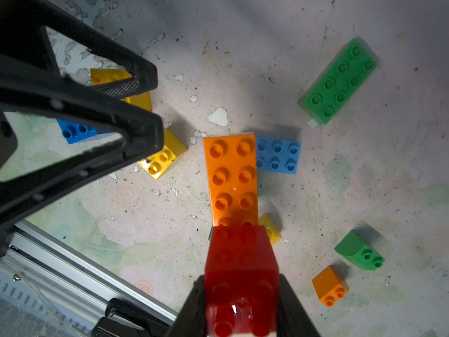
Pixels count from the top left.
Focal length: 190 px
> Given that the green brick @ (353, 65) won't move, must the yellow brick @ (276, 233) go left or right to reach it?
Right.
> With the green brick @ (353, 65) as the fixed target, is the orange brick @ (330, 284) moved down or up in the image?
Up.
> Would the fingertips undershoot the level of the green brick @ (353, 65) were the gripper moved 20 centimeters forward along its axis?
No.
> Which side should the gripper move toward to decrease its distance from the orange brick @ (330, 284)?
Right.
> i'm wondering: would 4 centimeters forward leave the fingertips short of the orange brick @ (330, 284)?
Yes.
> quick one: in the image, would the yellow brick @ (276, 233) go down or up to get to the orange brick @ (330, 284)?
Down.
